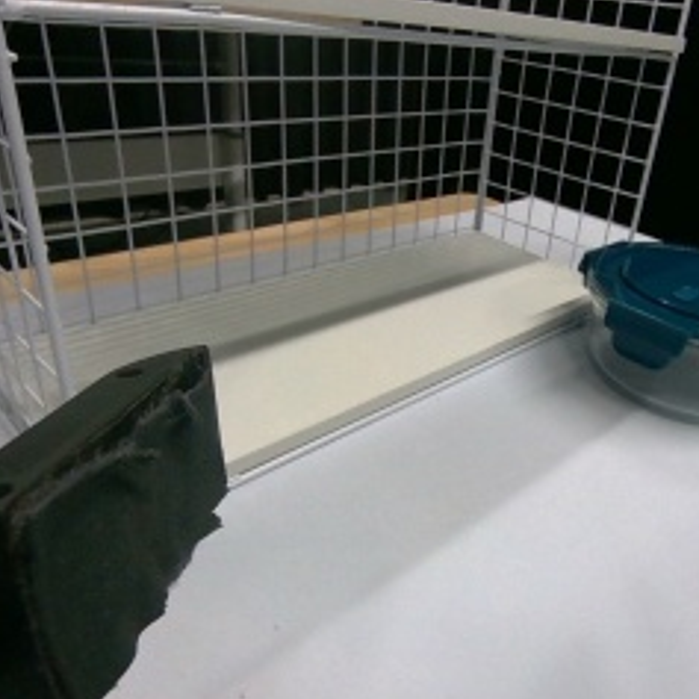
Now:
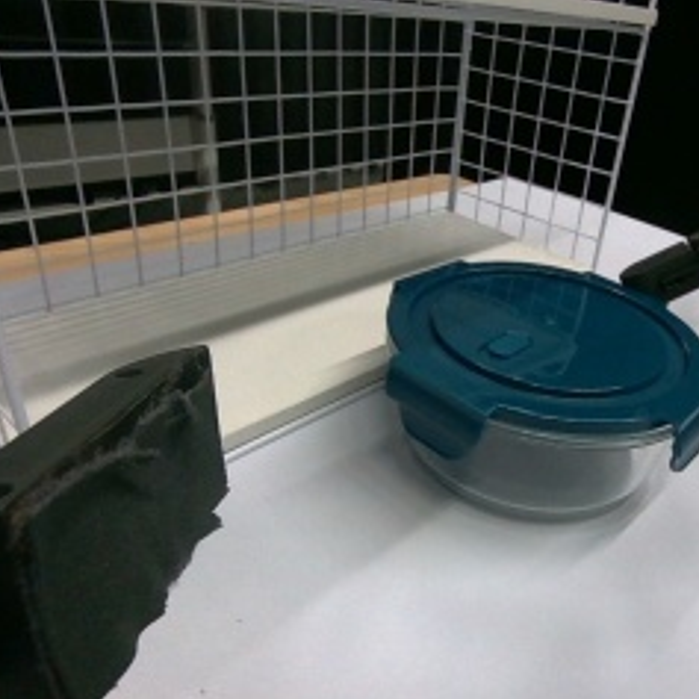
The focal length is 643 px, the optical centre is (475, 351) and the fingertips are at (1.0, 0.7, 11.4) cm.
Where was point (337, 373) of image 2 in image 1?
[371, 387]
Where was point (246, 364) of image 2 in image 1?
[282, 377]
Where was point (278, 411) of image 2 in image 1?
[315, 423]
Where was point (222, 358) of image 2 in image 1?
[258, 370]
